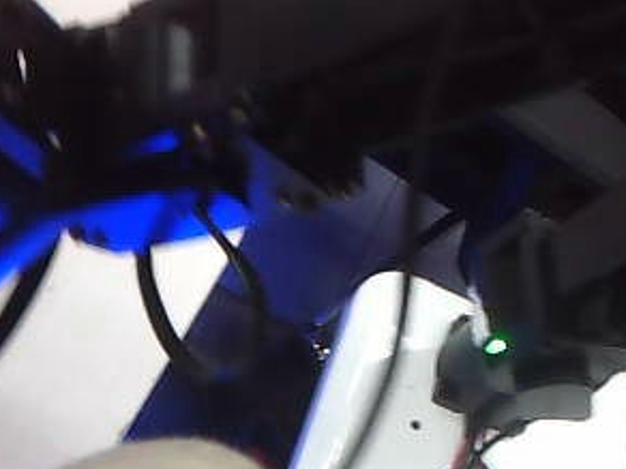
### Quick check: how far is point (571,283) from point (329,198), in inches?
Around 6.1in, point to point.

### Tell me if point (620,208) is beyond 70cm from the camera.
no

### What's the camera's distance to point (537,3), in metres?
Point (537,3) sits about 0.233m away.

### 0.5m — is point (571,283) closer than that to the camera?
yes

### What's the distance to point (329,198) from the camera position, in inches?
Around 11.1in.

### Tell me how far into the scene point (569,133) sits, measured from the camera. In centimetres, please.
82.7cm or so.

